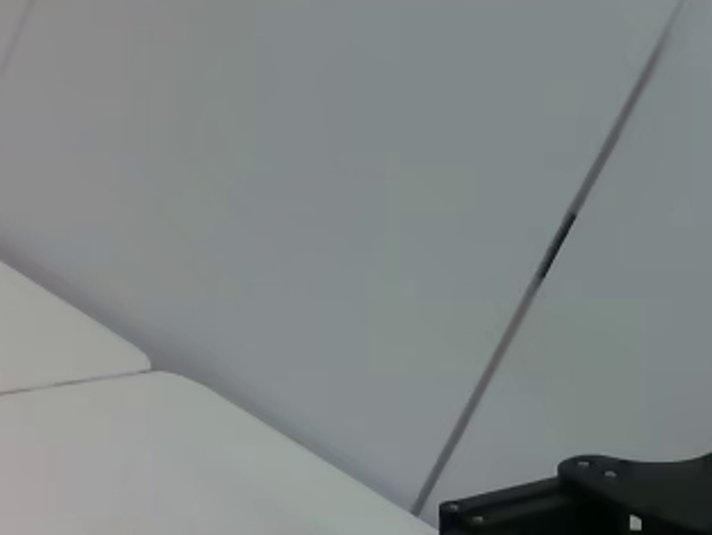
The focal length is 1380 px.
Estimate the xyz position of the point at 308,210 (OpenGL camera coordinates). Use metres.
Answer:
(-0.030, 0.035, -0.859)

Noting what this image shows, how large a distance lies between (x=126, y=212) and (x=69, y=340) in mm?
105

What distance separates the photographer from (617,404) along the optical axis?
797 millimetres

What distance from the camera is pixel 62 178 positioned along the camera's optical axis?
0.917 metres

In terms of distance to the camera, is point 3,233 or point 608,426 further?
point 3,233

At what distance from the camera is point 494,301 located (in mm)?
820

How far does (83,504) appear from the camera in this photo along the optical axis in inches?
24.91

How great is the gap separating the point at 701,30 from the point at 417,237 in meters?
0.203

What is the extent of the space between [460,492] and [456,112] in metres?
0.228

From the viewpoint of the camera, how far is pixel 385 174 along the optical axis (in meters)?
0.842

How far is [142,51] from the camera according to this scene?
0.894 m

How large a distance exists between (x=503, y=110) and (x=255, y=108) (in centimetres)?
15.9

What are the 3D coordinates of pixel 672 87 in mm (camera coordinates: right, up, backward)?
(179, 102, -782)

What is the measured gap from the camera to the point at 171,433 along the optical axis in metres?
0.768

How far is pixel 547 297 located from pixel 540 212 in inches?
1.95

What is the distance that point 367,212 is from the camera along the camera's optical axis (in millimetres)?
846

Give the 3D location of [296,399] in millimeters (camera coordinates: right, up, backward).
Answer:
(-37, -83, -864)

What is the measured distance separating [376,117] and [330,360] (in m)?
0.153

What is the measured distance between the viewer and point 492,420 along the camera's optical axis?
2.697 feet
